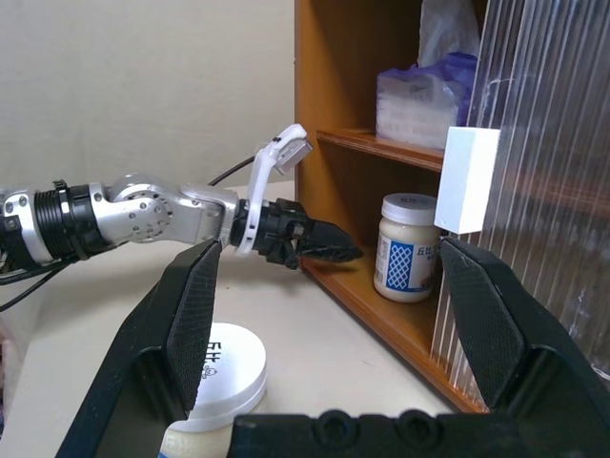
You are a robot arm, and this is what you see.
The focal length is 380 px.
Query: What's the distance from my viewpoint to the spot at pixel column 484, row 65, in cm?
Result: The spot at pixel column 484, row 65 sits about 19.7cm away.
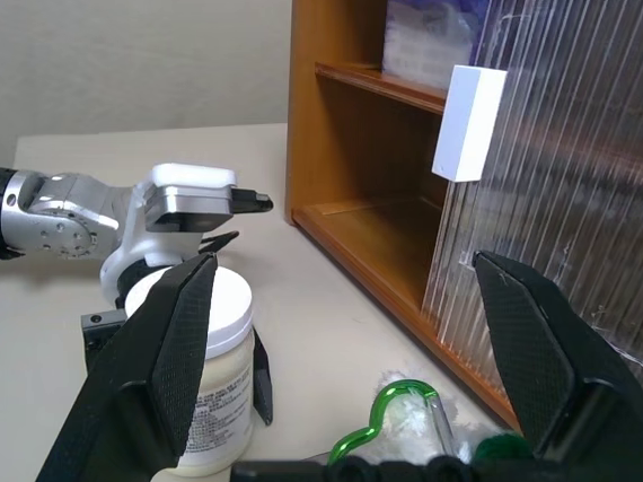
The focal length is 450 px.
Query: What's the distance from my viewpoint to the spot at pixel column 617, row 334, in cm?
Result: The spot at pixel column 617, row 334 sits about 20.3cm away.
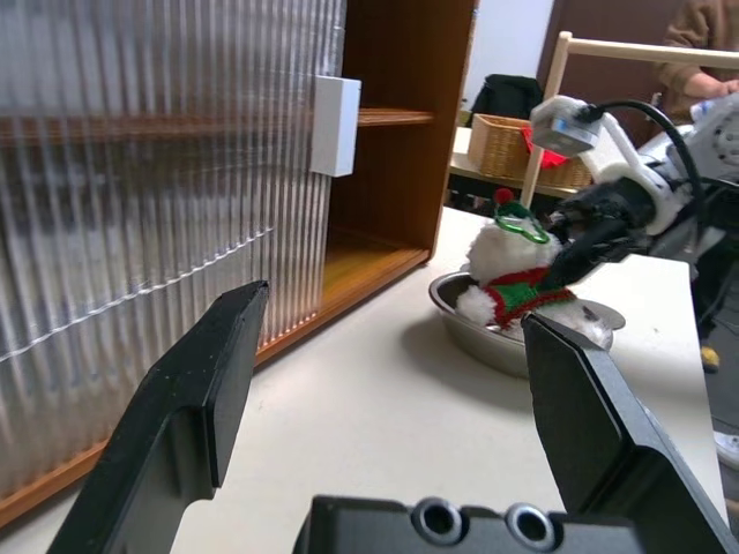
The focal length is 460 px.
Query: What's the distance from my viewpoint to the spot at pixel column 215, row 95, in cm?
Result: The spot at pixel column 215, row 95 sits about 22.0cm away.
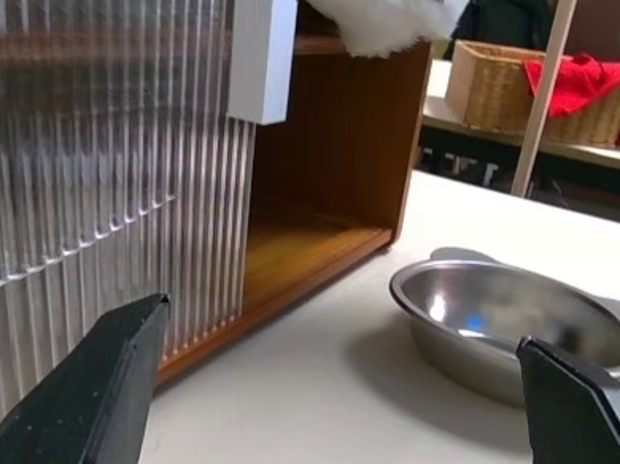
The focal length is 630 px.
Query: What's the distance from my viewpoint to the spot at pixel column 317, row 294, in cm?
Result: The spot at pixel column 317, row 294 sits about 44.3cm away.
